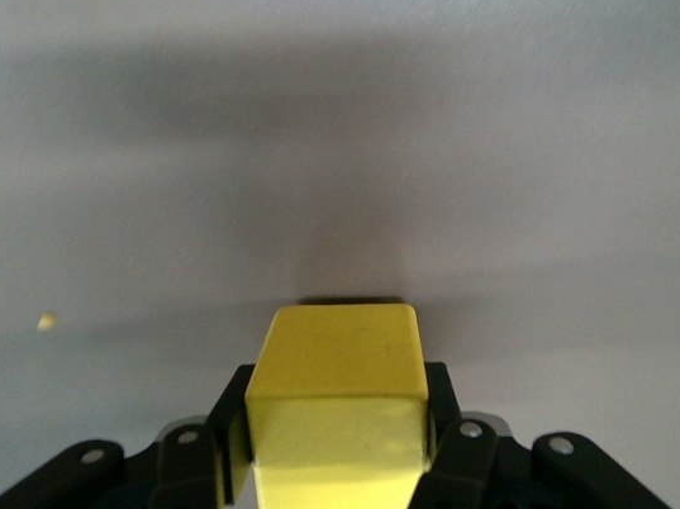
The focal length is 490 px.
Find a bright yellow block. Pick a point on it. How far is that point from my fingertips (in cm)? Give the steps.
Where the fingertips would meet: at (341, 386), depth ≈ 16.4 cm
Bright yellow block: at (337, 391), depth ≈ 12.7 cm
Ahead = object depth - fingertip depth = 12.7 - 16.4 = -3.7 cm
Right of the fingertips ≈ 0.1 cm
Down from the fingertips ≈ -1.2 cm
Straight-line distance = √(ahead² + right² + down²) = √((-3.7)² + 0.1² + (-1.2)²) = 3.9 cm
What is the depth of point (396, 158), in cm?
16.1
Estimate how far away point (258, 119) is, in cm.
15.6
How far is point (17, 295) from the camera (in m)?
0.181
